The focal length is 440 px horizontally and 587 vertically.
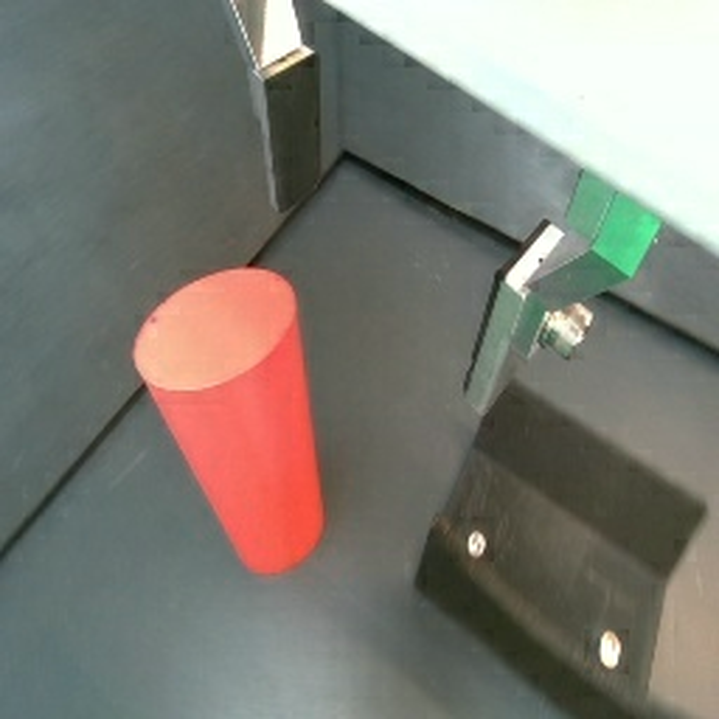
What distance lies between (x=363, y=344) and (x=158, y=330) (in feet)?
0.657

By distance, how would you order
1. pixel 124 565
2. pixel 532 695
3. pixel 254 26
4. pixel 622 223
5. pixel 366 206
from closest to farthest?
pixel 622 223 < pixel 254 26 < pixel 532 695 < pixel 124 565 < pixel 366 206

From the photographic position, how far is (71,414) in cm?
28.2

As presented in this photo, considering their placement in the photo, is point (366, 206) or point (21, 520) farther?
point (366, 206)

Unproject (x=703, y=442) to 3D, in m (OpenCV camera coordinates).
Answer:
(0.235, 0.040, 0.290)

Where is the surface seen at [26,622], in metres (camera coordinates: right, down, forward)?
(-0.185, 0.111, 0.248)

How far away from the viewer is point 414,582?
0.836 feet

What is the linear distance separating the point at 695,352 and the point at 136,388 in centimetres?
40.6

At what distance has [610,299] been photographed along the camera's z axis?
0.347 m

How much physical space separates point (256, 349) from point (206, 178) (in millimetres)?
238

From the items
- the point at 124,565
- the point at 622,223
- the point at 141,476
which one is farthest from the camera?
the point at 141,476

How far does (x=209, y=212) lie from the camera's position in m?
0.340

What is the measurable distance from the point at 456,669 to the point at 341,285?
221mm

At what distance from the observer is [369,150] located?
1.364 ft

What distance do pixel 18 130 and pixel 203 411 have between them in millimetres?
233

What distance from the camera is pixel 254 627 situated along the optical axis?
24.5cm

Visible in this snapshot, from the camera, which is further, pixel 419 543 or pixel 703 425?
pixel 703 425

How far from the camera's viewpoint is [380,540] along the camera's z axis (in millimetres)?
266

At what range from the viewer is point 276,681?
23.3cm

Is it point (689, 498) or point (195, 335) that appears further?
point (689, 498)

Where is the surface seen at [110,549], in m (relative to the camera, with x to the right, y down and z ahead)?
(-0.146, 0.085, 0.266)

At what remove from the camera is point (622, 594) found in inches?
9.58

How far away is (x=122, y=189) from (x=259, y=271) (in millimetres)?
203
